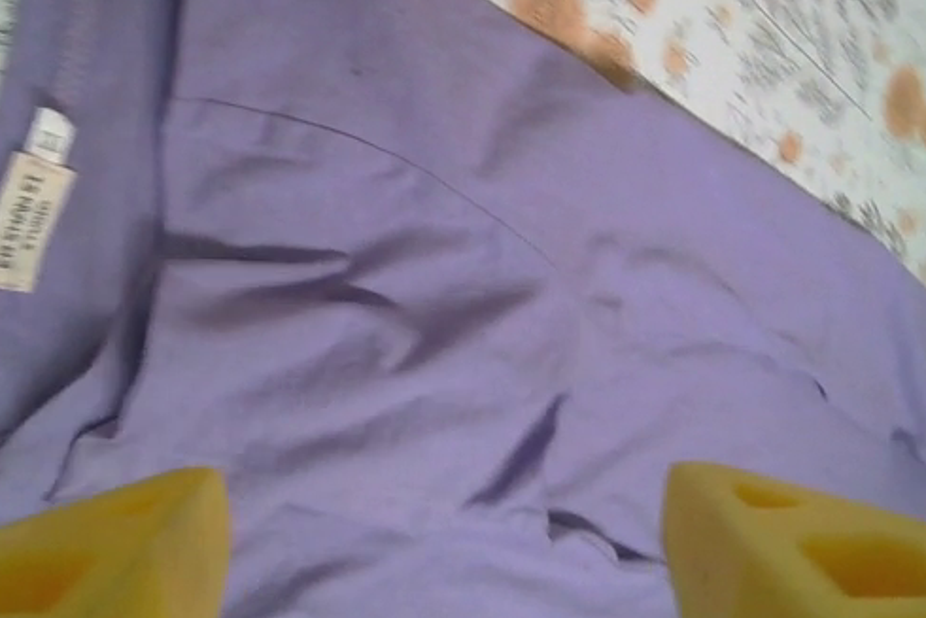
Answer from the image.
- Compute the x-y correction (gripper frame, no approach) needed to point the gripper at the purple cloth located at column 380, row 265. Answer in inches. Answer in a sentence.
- It's 0.9 inches to the left and 2.5 inches down in the gripper's frame.
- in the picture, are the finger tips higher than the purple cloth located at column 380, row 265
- No.
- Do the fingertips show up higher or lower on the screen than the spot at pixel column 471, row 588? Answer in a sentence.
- The fingertips are higher in the shot.
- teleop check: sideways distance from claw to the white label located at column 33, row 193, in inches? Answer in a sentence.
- Measured sideways from the fingers, the position of the white label located at column 33, row 193 is 4.8 inches to the left.
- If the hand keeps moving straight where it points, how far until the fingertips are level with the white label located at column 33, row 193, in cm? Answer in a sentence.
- Projected onto the approach axis, the distance from the fingertips to the white label located at column 33, row 193 comes to 13.3 centimetres.
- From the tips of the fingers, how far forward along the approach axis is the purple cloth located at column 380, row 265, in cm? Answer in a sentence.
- Only counting the approach direction, the purple cloth located at column 380, row 265 is forward of the fingertip plane by 17.8 centimetres.
